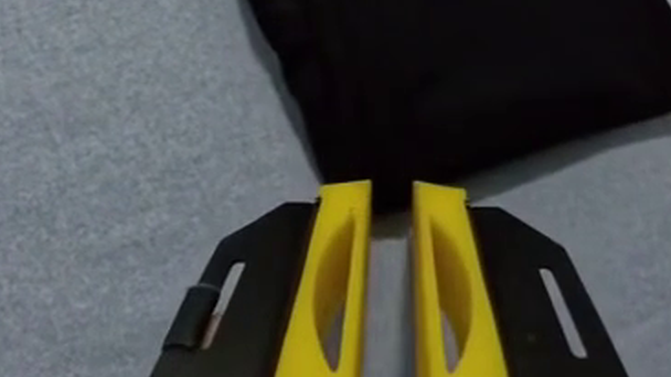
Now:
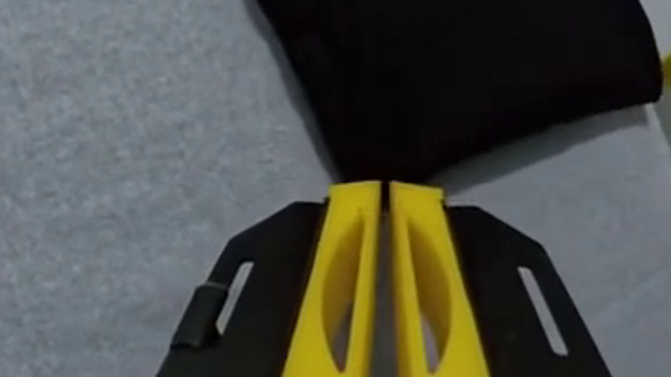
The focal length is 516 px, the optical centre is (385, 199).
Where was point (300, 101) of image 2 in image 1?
[311, 128]
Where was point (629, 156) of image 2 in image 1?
[668, 162]
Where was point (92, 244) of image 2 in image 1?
[118, 268]
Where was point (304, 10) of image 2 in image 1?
[308, 41]
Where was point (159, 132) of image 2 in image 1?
[178, 165]
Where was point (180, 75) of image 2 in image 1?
[196, 112]
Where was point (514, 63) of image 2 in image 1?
[528, 74]
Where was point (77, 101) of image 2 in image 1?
[103, 141]
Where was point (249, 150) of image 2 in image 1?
[261, 178]
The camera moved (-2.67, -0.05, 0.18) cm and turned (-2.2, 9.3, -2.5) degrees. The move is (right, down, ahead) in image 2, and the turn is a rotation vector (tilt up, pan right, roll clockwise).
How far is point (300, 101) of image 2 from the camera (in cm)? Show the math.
Match in image 1: (311, 128)
Lens distortion: small
Corrected for the turn = (311, 128) rotated by (2.2, -9.3, 2.5) degrees = (226, 99)
Disparity in x = 226 − 300 = -74 px
Pixels from centre = 226 − 385 = -159 px
Depth = (focal length × move right − pixels from centre × move ahead) / disparity = (516 × (-2.67) − (-159) × 0.18) / (-74) = (-1377.72 − (-28.62)) / (-74) = -1349.1 / (-74) = 18.2 cm
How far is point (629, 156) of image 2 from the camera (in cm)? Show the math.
Match in image 1: (668, 162)
Lens distortion: too large to triangulate
Depth ≈ 26.1 cm
